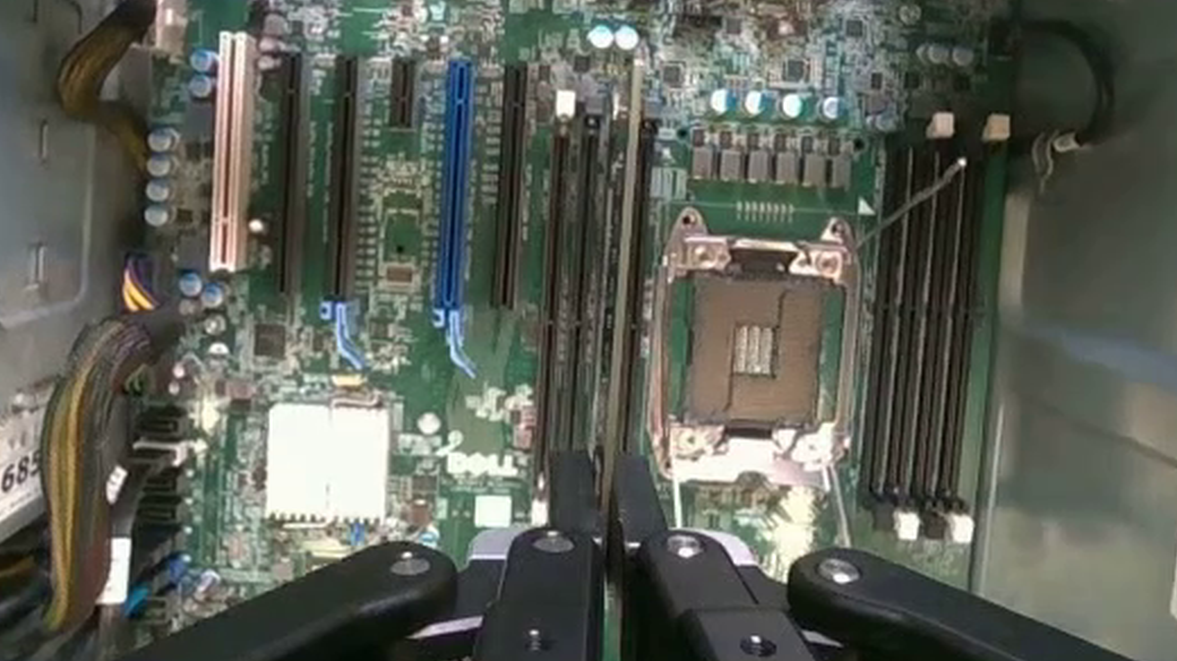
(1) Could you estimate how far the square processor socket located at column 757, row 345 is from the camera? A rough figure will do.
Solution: Approximately 335 millimeters.
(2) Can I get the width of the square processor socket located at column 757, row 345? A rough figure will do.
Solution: Just about 48 millimeters.
